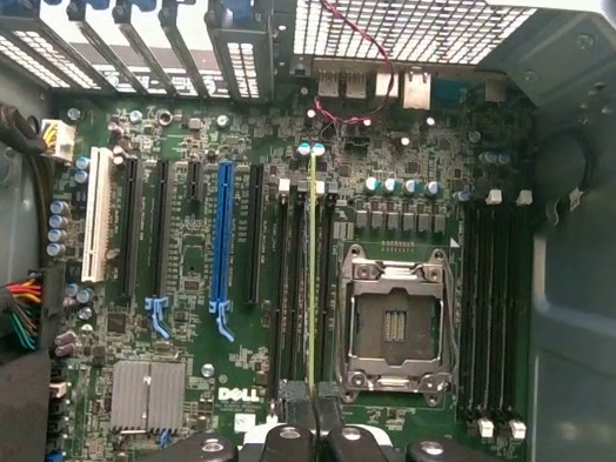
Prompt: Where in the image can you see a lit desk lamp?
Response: Lit desk lamp not found.

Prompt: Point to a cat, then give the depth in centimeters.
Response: No cat visible.

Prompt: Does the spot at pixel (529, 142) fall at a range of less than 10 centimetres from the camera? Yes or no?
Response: No.

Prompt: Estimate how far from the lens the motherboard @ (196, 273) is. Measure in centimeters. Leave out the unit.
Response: 30.4

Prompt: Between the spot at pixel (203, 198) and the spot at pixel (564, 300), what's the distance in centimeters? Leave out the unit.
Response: 23.4

